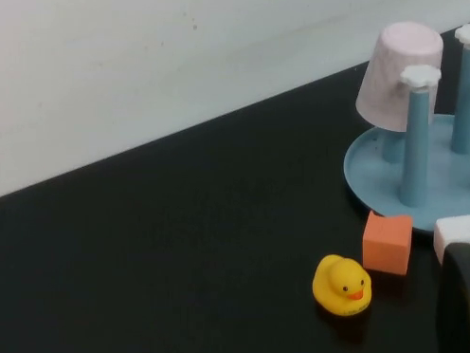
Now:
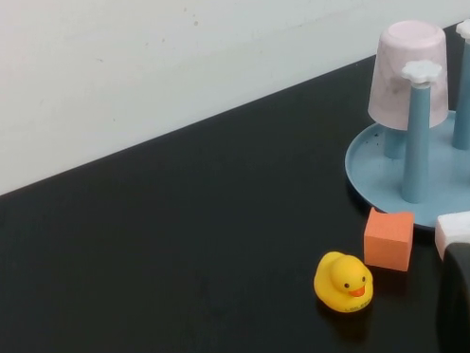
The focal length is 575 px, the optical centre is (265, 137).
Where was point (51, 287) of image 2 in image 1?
[48, 289]
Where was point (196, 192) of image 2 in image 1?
[194, 195]
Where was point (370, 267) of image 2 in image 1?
[368, 270]
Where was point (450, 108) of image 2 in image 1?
[448, 112]
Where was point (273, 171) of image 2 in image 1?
[271, 174]
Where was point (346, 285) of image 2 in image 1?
[344, 288]
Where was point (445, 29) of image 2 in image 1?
[443, 35]
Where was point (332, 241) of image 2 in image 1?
[330, 245]
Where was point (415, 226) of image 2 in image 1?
[414, 230]
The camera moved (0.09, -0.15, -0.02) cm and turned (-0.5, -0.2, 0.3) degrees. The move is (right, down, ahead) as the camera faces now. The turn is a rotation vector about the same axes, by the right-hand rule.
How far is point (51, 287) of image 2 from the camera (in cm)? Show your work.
Same point in image 1: (48, 289)
Lens distortion: small
Without the rotation = (48, 289) rotated by (0.5, 0.2, -0.3) degrees = (52, 285)
Shift in y = 285 − 287 = -2 px, too small to triangulate
Depth ≈ 47.3 cm
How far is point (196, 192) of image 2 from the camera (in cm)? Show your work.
Same point in image 1: (194, 195)
Lens distortion: small
Without the rotation = (194, 195) rotated by (0.5, 0.2, -0.3) degrees = (196, 190)
Shift in y = 190 − 192 = -2 px, too small to triangulate
Depth ≈ 56.3 cm
